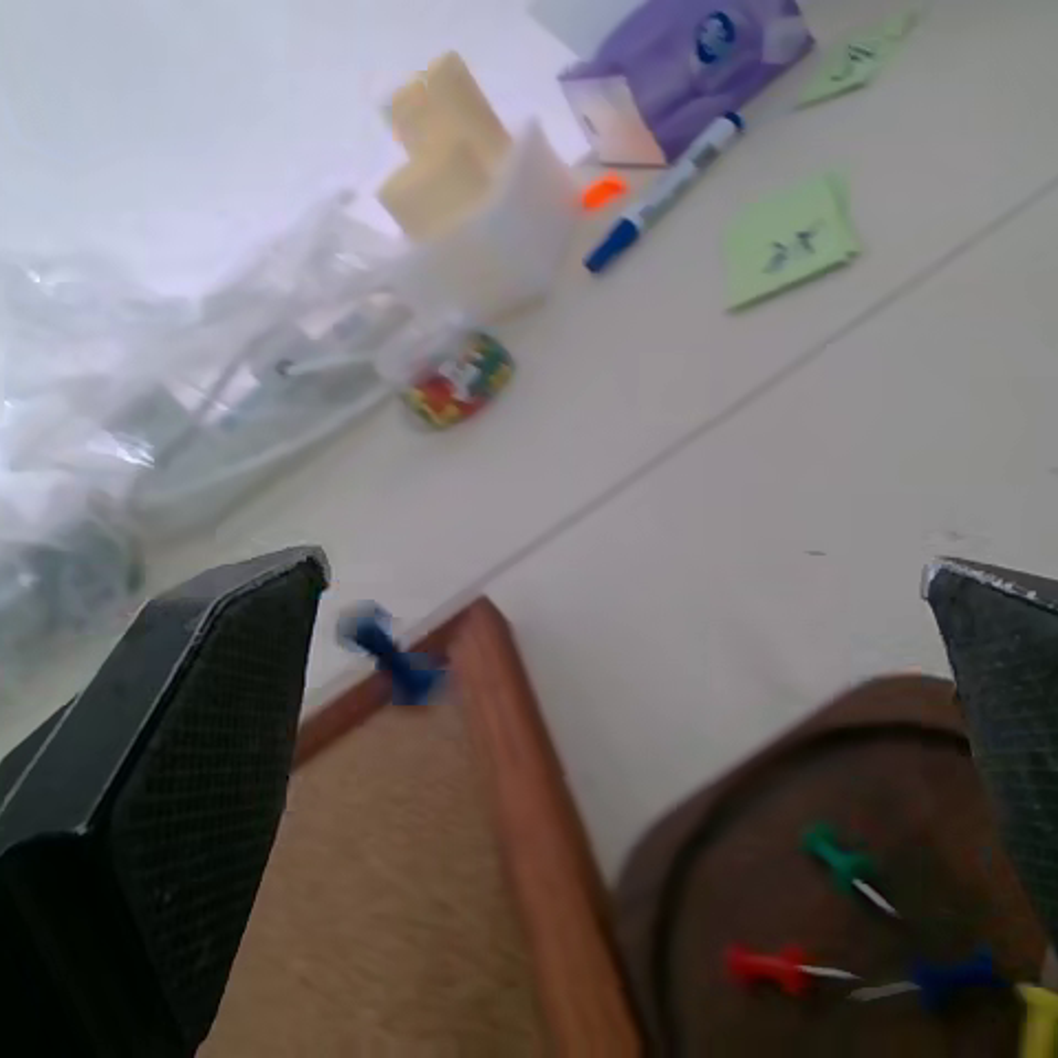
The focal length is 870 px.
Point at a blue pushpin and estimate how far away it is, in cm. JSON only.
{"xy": [415, 673], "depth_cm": 27.9}
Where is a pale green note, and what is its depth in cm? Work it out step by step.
Position in the image: (792, 236)
Edges: (727, 263), (845, 214)
Apparent span = √((845 - 727)² + (263 - 214)²) = 128 px
Physical span ≈ 5.2 cm
Distance from the camera = focal length · physical span / apparent span = 870 · 5.2 / 128 = 35.3 cm
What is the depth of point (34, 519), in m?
0.53
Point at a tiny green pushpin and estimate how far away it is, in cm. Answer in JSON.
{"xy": [845, 865], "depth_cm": 16.2}
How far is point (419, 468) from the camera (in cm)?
42.3
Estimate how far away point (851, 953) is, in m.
0.15
